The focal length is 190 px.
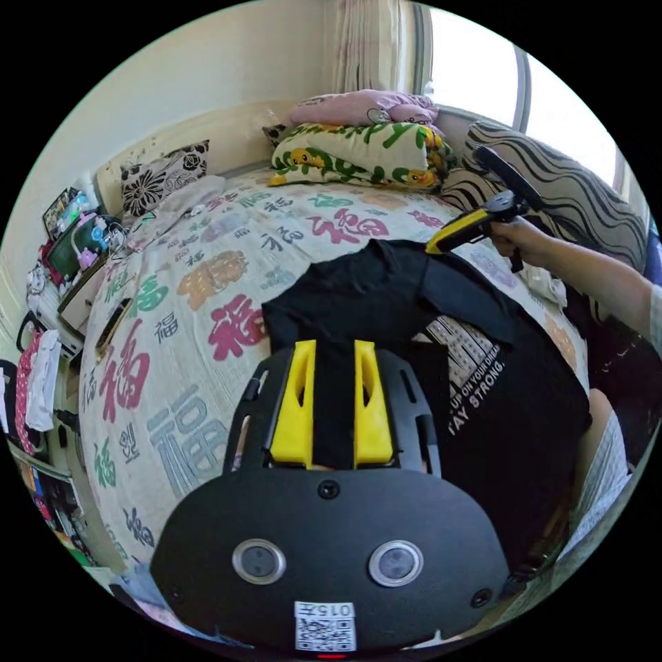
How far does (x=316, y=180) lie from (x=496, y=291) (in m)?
1.011

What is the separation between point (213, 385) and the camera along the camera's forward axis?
0.970 feet

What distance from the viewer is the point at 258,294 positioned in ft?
1.320

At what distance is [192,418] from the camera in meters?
0.263

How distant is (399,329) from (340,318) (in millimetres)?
111

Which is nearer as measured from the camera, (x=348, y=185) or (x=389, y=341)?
(x=389, y=341)

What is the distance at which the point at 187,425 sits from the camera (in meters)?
0.255

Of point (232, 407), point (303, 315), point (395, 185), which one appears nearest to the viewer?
point (232, 407)

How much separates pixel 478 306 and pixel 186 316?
69.2cm

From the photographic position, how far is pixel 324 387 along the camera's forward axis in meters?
0.298

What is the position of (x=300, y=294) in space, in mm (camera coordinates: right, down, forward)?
(-68, -89, 390)

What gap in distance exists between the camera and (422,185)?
31.65 inches

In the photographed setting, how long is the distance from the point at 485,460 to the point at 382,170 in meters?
1.184

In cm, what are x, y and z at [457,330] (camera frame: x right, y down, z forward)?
(25.3, -1.5, 34.7)

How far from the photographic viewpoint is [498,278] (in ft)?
1.517

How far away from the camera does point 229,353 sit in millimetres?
327

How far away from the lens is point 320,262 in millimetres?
447

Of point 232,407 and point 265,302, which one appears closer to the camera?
point 232,407

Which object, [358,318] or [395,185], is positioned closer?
[358,318]

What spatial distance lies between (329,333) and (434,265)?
0.342 m

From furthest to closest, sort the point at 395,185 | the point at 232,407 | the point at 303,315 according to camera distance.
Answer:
the point at 395,185 > the point at 303,315 > the point at 232,407

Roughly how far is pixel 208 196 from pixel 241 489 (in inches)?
52.87

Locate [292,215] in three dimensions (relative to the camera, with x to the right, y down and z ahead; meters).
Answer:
(-0.146, -0.440, 0.606)
